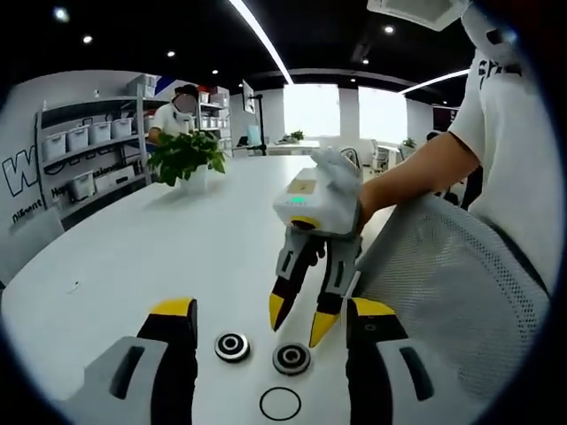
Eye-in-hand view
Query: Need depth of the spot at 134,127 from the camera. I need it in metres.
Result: 1.830 metres
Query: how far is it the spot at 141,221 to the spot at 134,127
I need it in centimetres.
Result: 238.9 centimetres
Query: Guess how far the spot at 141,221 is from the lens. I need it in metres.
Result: 0.543 metres
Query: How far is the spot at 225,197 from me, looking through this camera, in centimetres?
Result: 71.8 centimetres
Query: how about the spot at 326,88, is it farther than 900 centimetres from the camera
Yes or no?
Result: no
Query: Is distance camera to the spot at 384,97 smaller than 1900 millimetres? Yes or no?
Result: no
